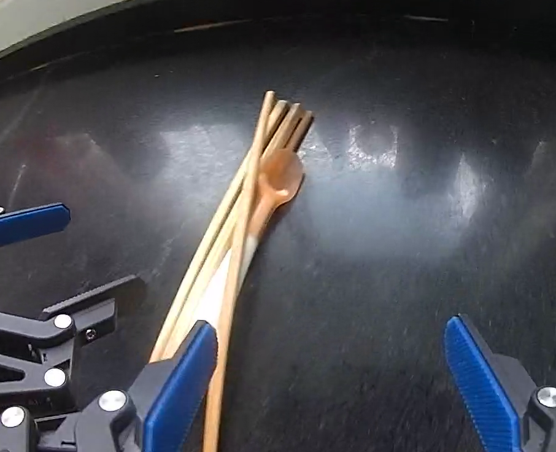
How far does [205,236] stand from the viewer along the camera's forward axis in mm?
209

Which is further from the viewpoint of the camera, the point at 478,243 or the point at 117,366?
the point at 117,366

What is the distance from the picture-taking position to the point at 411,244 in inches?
7.22

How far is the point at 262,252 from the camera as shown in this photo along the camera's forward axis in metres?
0.20

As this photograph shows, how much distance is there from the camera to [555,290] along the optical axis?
0.501 feet

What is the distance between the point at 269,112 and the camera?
0.717ft

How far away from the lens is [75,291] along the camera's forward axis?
223 mm

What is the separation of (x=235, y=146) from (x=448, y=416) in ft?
0.64

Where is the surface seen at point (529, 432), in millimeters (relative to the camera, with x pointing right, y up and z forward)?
(52, -45, 59)

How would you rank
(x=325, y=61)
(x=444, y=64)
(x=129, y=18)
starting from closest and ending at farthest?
(x=444, y=64), (x=325, y=61), (x=129, y=18)

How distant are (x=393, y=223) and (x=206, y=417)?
13.7 centimetres

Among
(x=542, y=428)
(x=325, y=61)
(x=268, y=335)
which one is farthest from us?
(x=325, y=61)

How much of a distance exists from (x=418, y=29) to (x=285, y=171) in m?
0.16

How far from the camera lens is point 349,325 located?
175mm

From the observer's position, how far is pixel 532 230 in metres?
0.17

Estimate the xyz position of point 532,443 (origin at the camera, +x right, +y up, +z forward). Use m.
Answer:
(0.051, -0.047, 0.056)

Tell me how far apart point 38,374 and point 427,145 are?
21.9cm

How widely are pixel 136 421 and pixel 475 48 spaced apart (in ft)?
0.96

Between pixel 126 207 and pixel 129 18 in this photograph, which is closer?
pixel 126 207

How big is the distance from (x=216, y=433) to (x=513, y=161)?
219 mm

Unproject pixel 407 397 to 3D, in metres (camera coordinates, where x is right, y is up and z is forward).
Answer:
(0.058, -0.080, 0.154)

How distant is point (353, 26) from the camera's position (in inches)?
10.32

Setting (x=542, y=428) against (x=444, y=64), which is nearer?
(x=542, y=428)
